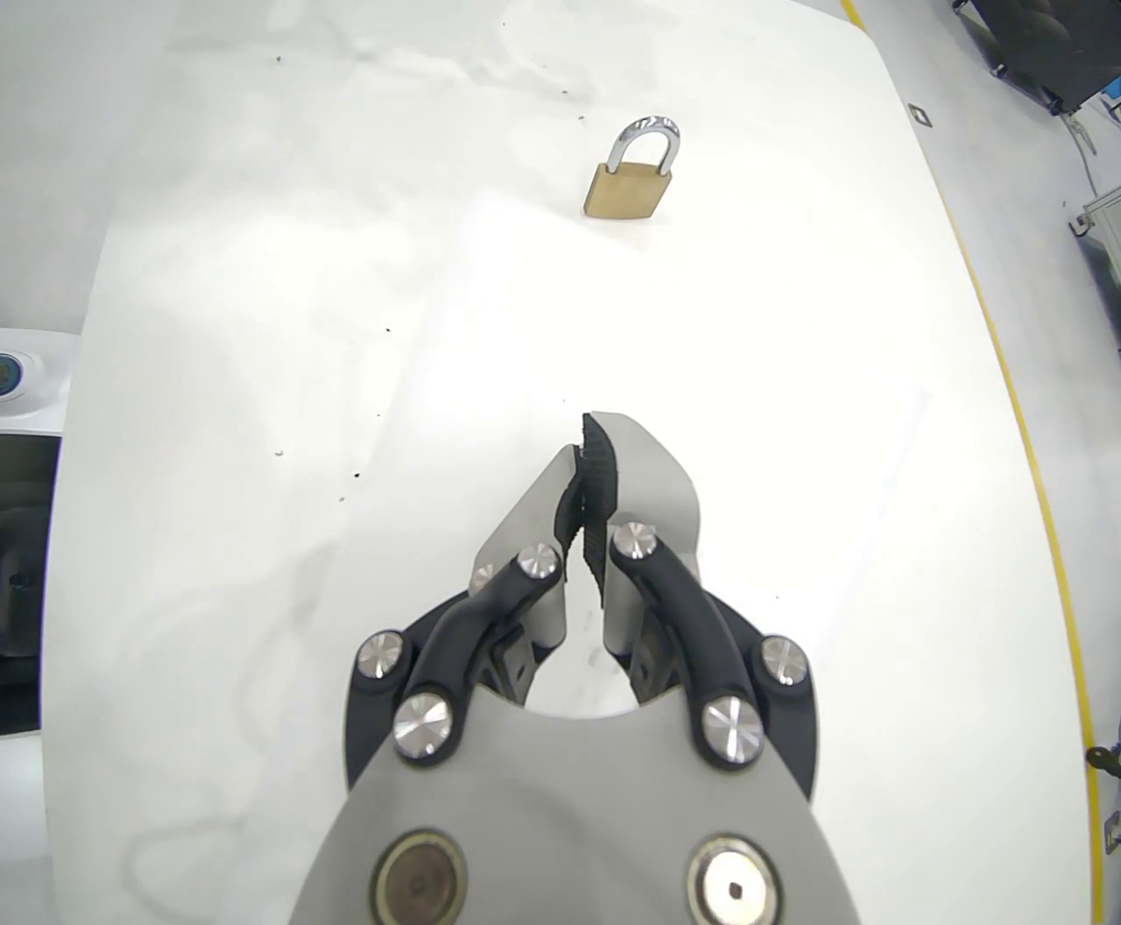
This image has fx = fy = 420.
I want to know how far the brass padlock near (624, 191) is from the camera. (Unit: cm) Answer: 24.4 cm
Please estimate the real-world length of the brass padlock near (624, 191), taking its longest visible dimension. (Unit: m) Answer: 0.060 m
